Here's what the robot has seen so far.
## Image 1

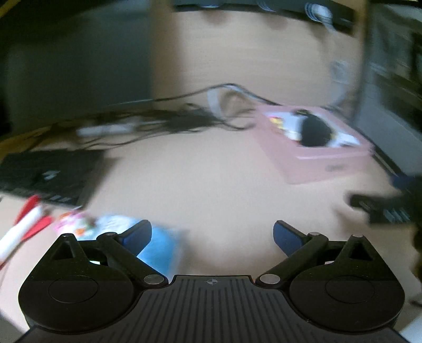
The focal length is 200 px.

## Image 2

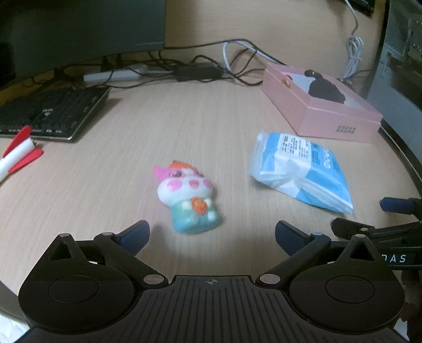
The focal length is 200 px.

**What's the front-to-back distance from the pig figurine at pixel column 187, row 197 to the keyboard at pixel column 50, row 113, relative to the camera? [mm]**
about 89 millimetres

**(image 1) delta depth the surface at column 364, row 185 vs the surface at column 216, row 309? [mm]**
about 243 millimetres

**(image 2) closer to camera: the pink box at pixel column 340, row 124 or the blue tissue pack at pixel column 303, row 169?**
the blue tissue pack

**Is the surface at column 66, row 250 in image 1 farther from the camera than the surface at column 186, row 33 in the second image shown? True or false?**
false

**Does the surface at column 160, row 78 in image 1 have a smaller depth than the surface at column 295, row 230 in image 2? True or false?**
false

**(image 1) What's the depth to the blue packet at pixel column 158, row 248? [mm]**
about 175 millimetres

